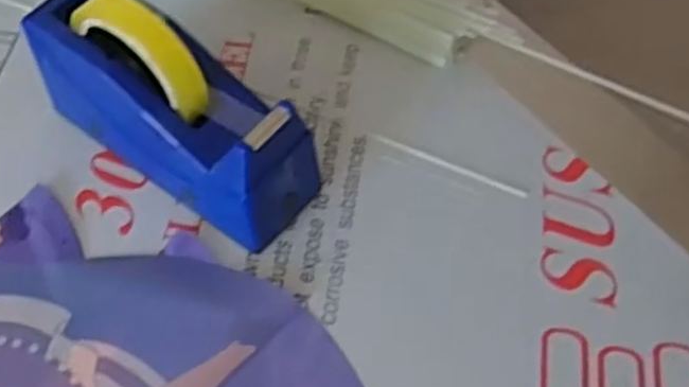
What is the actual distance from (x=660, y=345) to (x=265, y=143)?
0.264 m

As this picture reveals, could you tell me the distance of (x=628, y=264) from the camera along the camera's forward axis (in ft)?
1.799

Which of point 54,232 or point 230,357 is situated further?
point 54,232

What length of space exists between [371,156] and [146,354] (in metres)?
0.208

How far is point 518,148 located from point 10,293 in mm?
356

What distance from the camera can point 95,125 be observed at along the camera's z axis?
0.565 metres

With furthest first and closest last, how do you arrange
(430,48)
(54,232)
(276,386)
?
(430,48) > (54,232) > (276,386)

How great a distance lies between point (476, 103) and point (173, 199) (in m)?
0.228

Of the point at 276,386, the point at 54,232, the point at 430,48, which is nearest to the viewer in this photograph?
the point at 276,386

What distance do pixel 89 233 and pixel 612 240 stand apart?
1.134ft

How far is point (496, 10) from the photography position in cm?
66.9

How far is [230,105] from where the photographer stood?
0.526 meters

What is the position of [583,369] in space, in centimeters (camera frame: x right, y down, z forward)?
(14.0, 10.4, 50.8)

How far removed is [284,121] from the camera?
0.491m

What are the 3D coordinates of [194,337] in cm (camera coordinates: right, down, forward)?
(-9.3, 8.9, 51.7)

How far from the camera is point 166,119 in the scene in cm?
52.0

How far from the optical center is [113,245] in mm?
557

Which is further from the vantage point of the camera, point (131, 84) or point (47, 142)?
point (47, 142)

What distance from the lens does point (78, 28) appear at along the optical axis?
526 mm

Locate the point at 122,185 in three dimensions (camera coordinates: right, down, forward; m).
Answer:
(-0.157, -0.006, 0.588)

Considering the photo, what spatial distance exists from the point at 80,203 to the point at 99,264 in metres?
0.053

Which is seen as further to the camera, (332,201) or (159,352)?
(332,201)

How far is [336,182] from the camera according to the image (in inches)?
22.99
